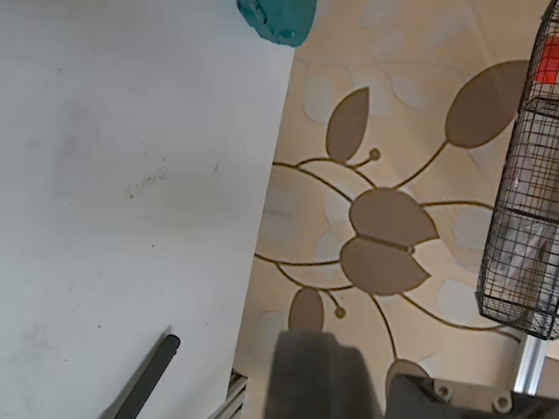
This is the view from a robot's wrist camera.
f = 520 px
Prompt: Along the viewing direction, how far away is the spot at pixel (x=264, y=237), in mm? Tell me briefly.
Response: The distance from the camera to the spot at pixel (x=264, y=237) is 824 millimetres.

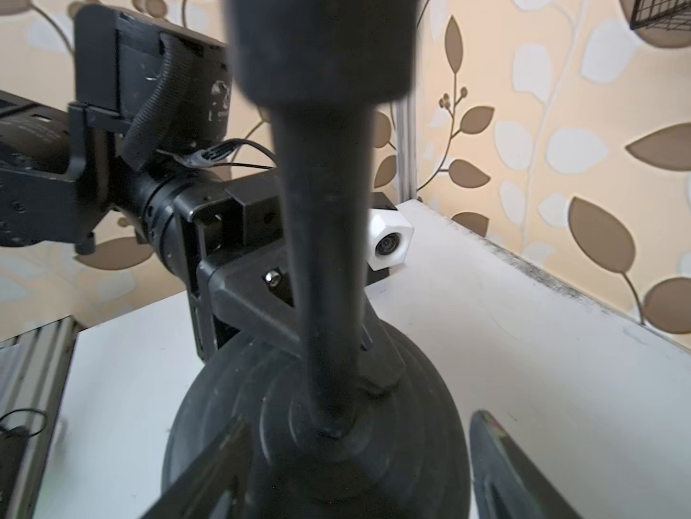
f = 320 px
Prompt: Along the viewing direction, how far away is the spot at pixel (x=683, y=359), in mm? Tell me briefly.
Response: The distance from the camera to the spot at pixel (x=683, y=359) is 370 millimetres.

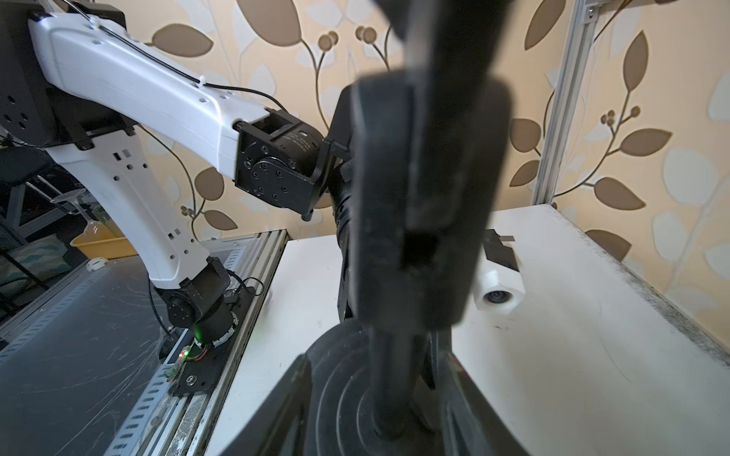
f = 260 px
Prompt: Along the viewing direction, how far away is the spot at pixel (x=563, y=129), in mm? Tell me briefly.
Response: The distance from the camera to the spot at pixel (x=563, y=129) is 589 millimetres.

